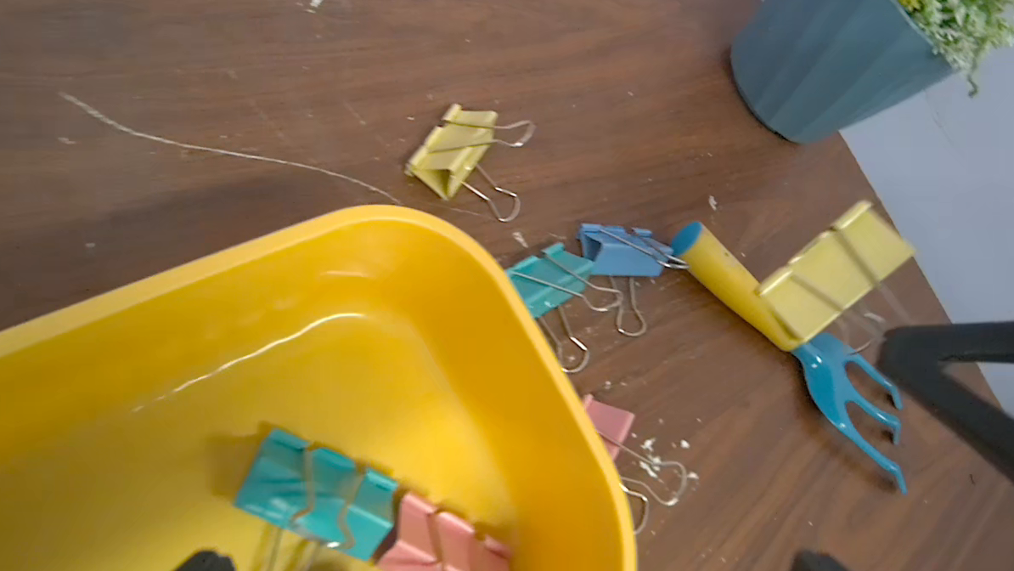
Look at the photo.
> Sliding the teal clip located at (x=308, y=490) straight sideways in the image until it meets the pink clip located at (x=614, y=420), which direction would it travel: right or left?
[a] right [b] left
a
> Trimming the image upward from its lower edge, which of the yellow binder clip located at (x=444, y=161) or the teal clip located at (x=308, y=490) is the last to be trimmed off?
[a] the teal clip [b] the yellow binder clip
b
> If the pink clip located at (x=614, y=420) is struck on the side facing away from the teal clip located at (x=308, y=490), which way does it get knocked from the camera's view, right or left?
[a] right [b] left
b
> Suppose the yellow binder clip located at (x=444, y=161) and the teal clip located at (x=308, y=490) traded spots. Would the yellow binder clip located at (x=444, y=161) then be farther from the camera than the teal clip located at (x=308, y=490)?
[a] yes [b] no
b
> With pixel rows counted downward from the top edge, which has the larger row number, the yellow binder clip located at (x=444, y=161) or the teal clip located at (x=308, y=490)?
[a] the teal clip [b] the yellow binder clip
a
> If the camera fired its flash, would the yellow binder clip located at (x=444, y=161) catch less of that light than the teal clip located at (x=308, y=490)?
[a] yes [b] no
a
